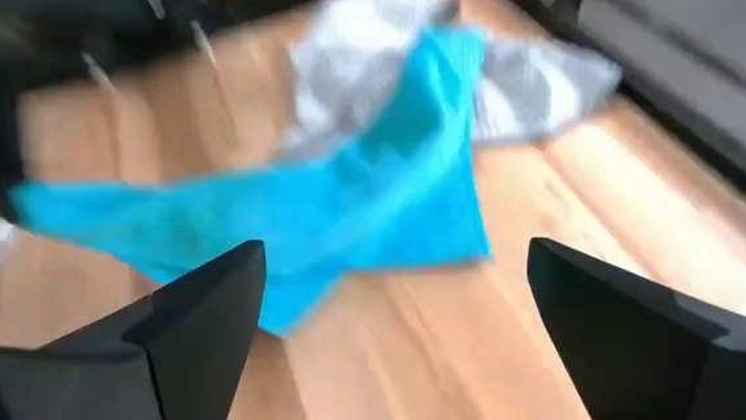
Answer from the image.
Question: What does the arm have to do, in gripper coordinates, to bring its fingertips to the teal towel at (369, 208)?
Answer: Left by 0.2in; down by 2.5in; forward by 6.8in.

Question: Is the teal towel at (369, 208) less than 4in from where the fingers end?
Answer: Nope.

